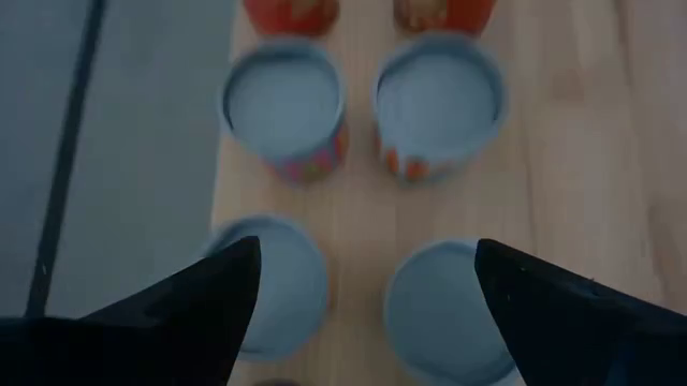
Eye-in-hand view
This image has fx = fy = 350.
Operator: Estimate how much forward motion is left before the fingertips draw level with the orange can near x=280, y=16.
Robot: 13.6 cm
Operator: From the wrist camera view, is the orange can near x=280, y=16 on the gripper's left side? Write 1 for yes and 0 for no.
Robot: 1
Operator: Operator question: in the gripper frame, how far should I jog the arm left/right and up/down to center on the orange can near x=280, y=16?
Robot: 5.0 cm to the left, then 8.6 cm up
